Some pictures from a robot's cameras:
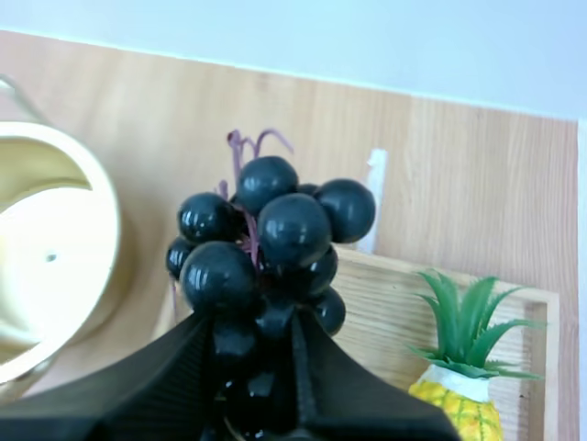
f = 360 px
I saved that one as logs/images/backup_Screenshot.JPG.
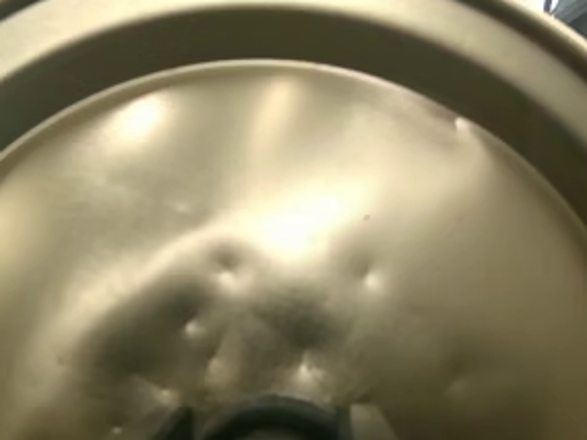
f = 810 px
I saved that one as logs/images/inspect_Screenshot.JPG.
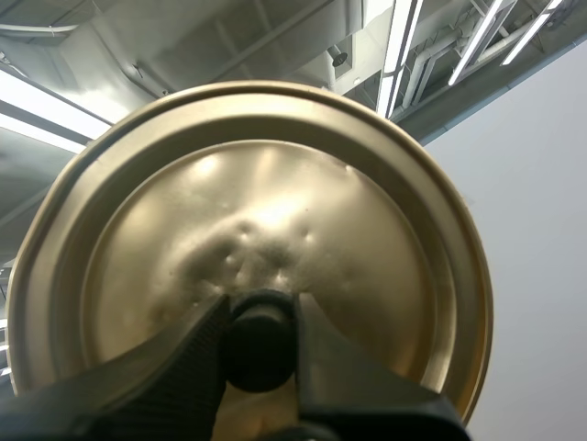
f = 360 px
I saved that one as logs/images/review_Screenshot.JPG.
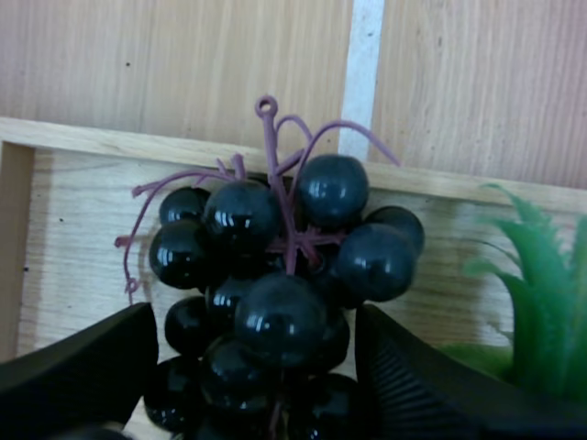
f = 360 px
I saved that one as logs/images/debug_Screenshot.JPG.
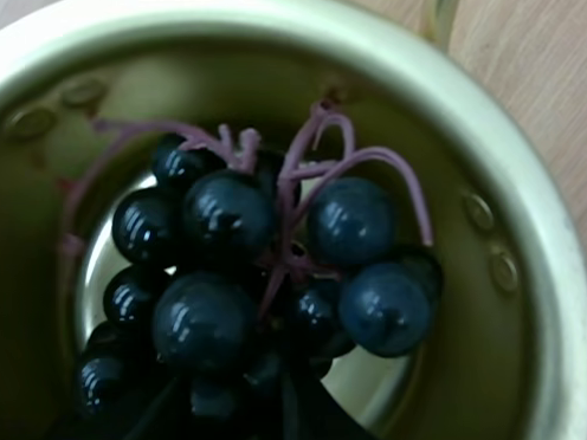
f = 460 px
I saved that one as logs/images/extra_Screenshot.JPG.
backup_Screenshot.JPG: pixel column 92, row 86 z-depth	33 centimeters
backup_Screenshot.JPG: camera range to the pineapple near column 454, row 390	19 centimeters
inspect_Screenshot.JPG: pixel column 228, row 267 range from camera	14 centimeters
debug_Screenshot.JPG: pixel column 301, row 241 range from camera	10 centimeters
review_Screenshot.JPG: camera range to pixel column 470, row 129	61 centimeters
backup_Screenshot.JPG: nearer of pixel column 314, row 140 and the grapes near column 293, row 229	the grapes near column 293, row 229
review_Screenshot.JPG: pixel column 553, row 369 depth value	49 centimeters
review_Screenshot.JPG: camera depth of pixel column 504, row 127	58 centimeters
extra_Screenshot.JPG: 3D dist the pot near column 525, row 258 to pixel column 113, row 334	10 centimeters
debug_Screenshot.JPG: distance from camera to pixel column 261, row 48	14 centimeters
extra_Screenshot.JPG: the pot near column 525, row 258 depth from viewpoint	9 centimeters
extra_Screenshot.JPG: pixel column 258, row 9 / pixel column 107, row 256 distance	11 centimeters
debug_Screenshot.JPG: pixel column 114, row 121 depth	14 centimeters
